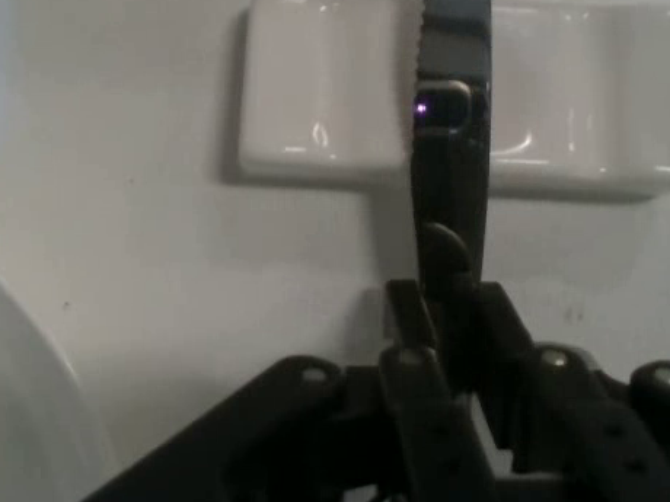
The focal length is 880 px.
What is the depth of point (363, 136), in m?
0.205
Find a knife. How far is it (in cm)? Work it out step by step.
Position in the image: (452, 106)
Edge pixels: (417, 67), (490, 69)
Size in the image = sqrt((490 - 417)^2 + (69 - 67)^2) = 73 px
Physical size ≈ 1.5 cm
Distance = focal length * physical size / size in the image = 880 * 1.5 / 73 = 18.1 cm
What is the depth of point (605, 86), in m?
0.209
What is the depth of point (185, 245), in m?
0.218
